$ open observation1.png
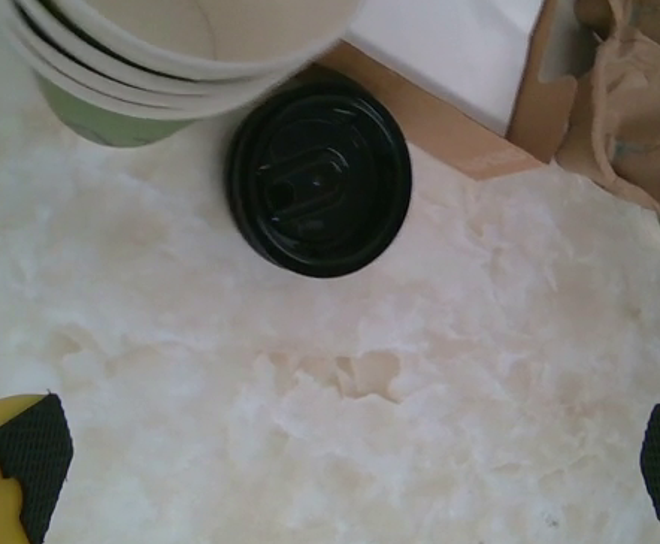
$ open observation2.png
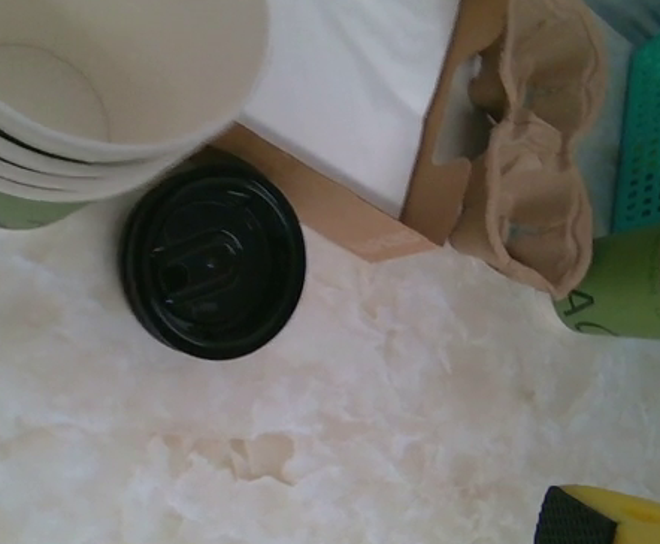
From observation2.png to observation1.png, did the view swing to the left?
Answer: Yes.
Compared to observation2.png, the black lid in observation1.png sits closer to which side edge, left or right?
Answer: Right.
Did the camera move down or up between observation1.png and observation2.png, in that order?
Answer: Up.
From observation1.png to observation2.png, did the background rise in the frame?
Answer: No.
